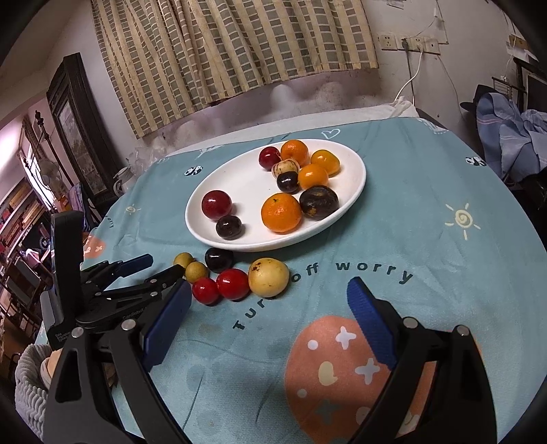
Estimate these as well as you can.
Looking at this photo, what's the depth of the point at (287, 218)? -> 22 centimetres
How far does the point at (263, 397) sit from the point at (247, 146)? -> 50 centimetres
is the camera less than 7 centimetres away from the point at (263, 397) -> No
what's the gap in depth from the point at (187, 363) to the point at (362, 149) -> 17 centimetres
In three-dimensional space, how far apart are the point at (158, 186) and the point at (402, 68)? -> 115 centimetres
